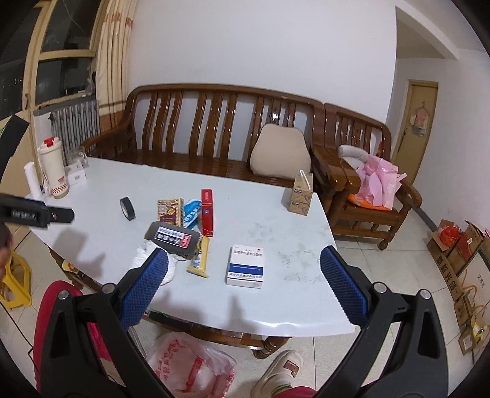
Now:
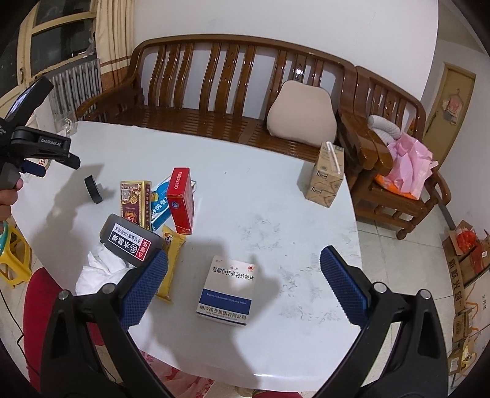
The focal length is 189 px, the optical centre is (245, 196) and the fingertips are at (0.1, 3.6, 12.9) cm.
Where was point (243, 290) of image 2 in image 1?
[256, 262]
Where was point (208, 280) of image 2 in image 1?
[232, 258]
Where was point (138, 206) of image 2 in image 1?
[175, 216]
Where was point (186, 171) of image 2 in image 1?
[210, 191]
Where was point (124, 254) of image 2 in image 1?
[169, 246]
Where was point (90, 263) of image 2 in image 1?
[139, 255]
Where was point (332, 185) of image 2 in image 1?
[306, 198]
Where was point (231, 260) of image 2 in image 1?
[244, 246]
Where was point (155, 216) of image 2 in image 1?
[185, 225]
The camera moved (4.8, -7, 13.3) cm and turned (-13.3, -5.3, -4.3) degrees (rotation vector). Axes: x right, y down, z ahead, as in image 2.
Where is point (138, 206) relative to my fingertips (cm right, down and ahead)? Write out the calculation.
Match in image 1: (175, 216)
Lens distortion: too large to triangulate
Depth ≈ 24.2 cm
Right of the camera ≈ -15.5 cm
Down from the camera ≈ 1.5 cm
From the fingertips = (right, down, depth) - fingertips = (-15.5, 1.5, 24.2) - (0.1, 3.6, 12.9) = (-15.6, -2.1, 11.3) cm
Would the fingertips close on that exact spot? no
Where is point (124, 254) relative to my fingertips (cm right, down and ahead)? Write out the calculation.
Match in image 1: (169, 246)
Lens distortion: too large to triangulate
Depth ≈ 19.8 cm
Right of the camera ≈ -15.5 cm
Down from the camera ≈ 7.5 cm
From the fingertips = (right, down, depth) - fingertips = (-15.5, 7.5, 19.8) - (0.1, 3.6, 12.9) = (-15.6, 3.9, 6.9) cm
Would the fingertips close on that exact spot? no
